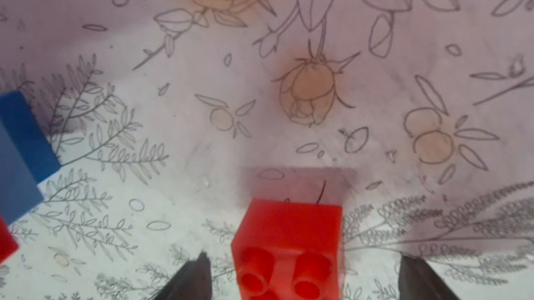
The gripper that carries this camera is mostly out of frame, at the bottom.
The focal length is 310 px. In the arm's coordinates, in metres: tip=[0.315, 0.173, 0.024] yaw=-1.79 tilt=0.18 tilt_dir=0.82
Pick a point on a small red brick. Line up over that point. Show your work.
Small red brick: pixel (288, 264)
Spot straight below the gripper: (318, 284)
Gap right in the image ≈ -0.008 m
Gap up in the image ≈ 0.010 m
Image right, in the arm's axes = (cos(yaw), sin(yaw)) = (cos(-1.79), sin(-1.79)) = (-0.217, -0.976)
Image up, in the arm's axes = (-sin(yaw), cos(yaw)) = (0.976, -0.217)
Move = gap right · image right + gap up · image up = -0.008 · (-0.217, -0.976) + 0.010 · (0.976, -0.217) = (0.011, 0.006) m
Goal = tip + move = (0.315, 0.173) + (0.011, 0.006) = (0.326, 0.179) m
Distance to move = √(0.011² + 0.006²) = 0.013 m
Lined up before moving (within 0.02 m)? 0.013 < 0.02, so yes
